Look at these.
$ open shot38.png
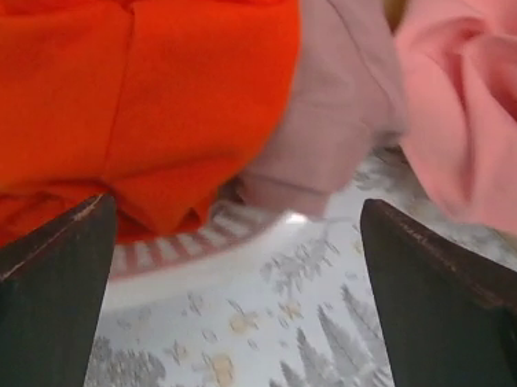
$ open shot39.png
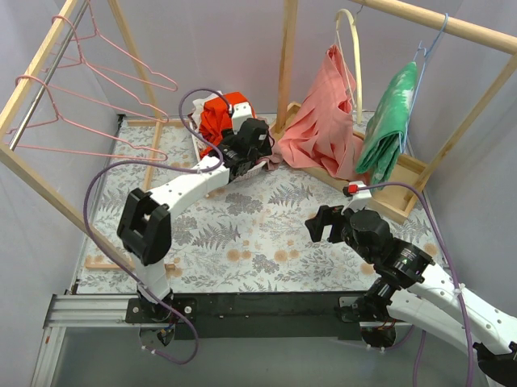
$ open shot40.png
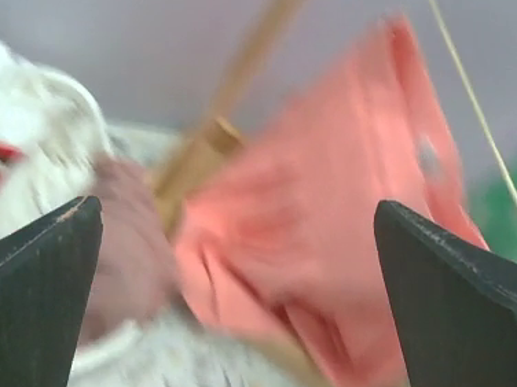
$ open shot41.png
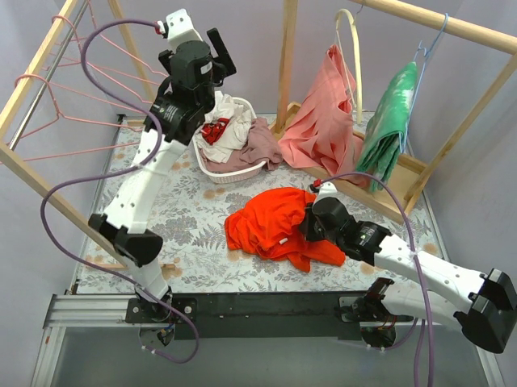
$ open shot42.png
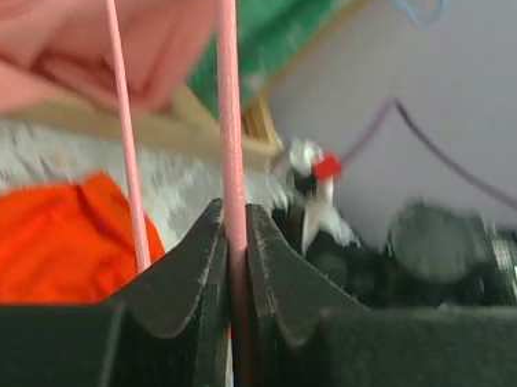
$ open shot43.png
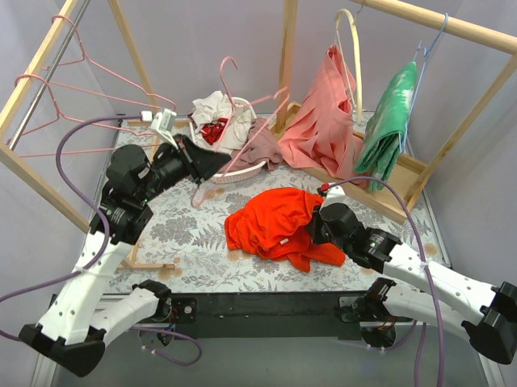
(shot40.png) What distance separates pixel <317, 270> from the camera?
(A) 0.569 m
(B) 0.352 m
(A) 0.569 m
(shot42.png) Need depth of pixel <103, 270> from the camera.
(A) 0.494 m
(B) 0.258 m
(A) 0.494 m
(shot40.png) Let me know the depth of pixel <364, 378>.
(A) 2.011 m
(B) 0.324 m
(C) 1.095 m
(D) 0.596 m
(D) 0.596 m
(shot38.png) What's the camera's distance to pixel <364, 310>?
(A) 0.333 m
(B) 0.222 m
(A) 0.333 m
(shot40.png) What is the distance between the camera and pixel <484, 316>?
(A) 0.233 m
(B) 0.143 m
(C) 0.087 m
(C) 0.087 m
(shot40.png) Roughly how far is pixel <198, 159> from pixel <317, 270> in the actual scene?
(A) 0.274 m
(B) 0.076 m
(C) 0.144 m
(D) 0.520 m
(A) 0.274 m
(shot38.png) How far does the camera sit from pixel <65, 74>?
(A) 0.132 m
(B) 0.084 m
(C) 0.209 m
(C) 0.209 m
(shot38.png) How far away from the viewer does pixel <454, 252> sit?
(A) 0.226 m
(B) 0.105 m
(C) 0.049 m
(B) 0.105 m
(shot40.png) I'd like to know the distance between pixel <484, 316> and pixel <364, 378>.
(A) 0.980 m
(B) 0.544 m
(B) 0.544 m
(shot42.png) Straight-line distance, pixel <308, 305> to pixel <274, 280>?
0.012 m
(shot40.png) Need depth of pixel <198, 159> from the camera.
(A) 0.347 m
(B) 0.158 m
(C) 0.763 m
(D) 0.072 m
(C) 0.763 m
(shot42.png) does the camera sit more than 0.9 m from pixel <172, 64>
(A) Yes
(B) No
(B) No
